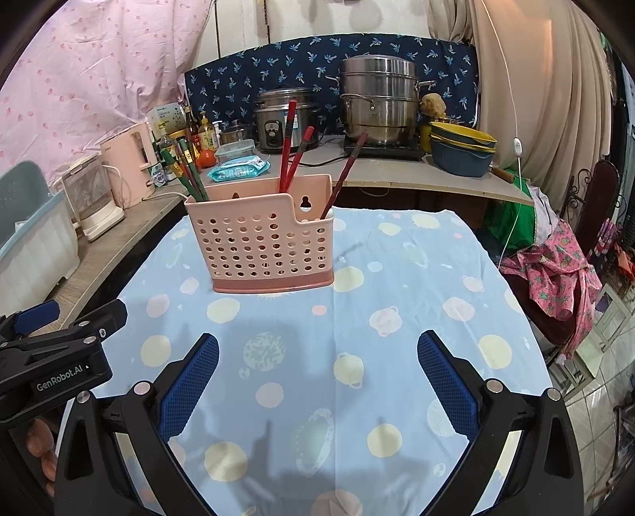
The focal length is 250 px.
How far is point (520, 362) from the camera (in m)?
0.22
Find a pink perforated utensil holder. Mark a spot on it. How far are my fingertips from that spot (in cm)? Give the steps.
Where the fingertips would meet: pixel (321, 334), depth ≈ 12.9 cm
Pink perforated utensil holder: pixel (263, 241), depth ≈ 30.0 cm
Ahead = object depth - fingertip depth = 30.0 - 12.9 = 17.1 cm
Right of the fingertips ≈ -7.0 cm
Down from the fingertips ≈ -6.8 cm
Total distance = sqrt(ahead^2 + right^2 + down^2) = sqrt(17.1^2 + (-7.0)^2 + (-6.8)^2) = 19.7 cm
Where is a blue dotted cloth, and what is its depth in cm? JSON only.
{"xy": [318, 414], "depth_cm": 21.5}
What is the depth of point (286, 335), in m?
0.29
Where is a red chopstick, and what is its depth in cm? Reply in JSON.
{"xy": [362, 138], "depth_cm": 29.0}
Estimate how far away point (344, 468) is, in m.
0.17
